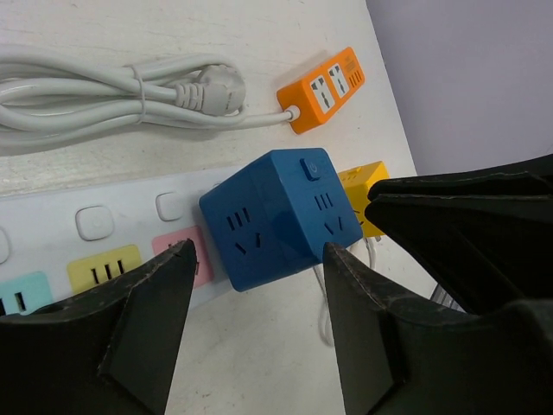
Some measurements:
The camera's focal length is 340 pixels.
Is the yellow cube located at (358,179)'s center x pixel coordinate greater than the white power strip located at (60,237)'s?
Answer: Yes
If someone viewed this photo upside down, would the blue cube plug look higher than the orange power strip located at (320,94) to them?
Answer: Yes
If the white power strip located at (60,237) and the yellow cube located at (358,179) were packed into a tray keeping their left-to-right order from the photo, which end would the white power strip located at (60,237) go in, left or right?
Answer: Left
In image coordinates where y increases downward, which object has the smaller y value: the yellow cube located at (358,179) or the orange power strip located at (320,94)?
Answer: The orange power strip
